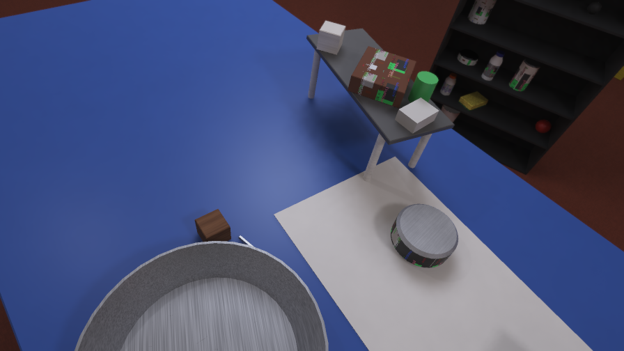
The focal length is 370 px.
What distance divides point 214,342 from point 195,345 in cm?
2.0

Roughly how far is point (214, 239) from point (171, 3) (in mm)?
650

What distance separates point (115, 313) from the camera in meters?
0.382

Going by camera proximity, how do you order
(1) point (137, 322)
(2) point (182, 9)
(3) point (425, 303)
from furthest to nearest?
(2) point (182, 9) → (3) point (425, 303) → (1) point (137, 322)

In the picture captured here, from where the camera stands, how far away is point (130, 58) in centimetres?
70.2

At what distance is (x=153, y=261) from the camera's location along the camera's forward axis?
1.335ft

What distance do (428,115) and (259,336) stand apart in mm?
347

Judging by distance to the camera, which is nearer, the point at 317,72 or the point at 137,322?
the point at 137,322

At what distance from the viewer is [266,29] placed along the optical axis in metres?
0.831

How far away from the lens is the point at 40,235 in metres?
0.455

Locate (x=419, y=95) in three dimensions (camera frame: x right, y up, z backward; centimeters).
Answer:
(15.2, 11.2, -51.9)

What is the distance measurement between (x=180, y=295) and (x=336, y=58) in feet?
1.341

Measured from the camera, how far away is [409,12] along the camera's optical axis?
8.692 ft

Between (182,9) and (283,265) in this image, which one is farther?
(182,9)

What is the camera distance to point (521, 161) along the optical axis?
5.800 ft

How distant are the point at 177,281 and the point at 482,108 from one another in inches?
65.31

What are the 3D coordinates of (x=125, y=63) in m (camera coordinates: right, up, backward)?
(-0.351, 0.210, -0.690)

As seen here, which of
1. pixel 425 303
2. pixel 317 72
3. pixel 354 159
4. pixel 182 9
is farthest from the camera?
pixel 182 9

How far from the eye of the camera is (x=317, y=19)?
2.420m

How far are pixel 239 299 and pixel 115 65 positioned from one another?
51.5cm

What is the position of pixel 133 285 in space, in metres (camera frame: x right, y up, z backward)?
(-0.192, -0.119, -0.397)

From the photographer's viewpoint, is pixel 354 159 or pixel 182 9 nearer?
pixel 354 159

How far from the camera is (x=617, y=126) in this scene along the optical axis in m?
2.069
